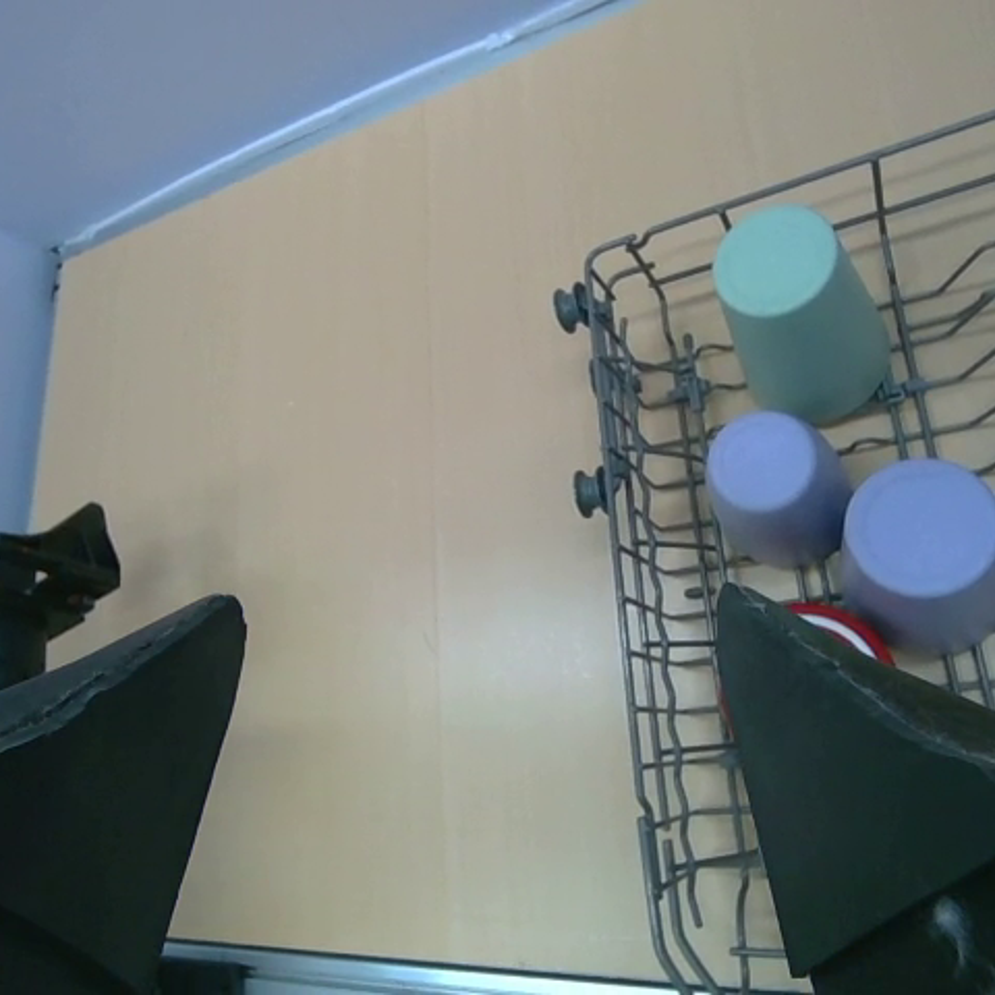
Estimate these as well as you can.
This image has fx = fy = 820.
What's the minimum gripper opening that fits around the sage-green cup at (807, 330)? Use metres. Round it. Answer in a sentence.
The sage-green cup at (807, 330) is roughly 0.07 m across.
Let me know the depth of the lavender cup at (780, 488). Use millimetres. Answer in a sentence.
From the lens, the lavender cup at (780, 488) is about 391 mm away.
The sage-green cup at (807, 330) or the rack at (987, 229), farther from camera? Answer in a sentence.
Of the two, the sage-green cup at (807, 330) and the rack at (987, 229), the farther is the rack.
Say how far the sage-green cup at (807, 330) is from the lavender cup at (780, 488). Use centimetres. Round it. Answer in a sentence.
The Euclidean distance from the sage-green cup at (807, 330) to the lavender cup at (780, 488) measures 8 cm.
